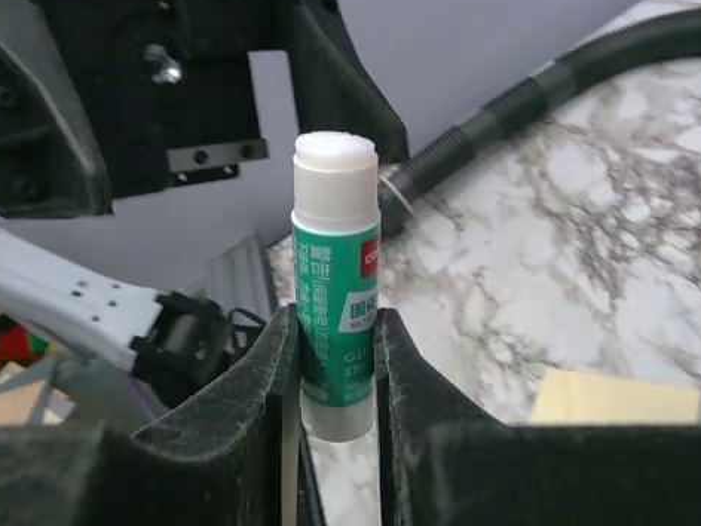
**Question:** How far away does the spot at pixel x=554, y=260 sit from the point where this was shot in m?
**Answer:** 0.520

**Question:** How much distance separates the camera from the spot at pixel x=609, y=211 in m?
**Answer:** 0.522

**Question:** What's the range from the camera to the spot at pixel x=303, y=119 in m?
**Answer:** 0.236

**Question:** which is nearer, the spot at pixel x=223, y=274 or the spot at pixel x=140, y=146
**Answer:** spot at pixel x=140, y=146

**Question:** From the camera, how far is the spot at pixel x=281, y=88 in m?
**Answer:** 0.723

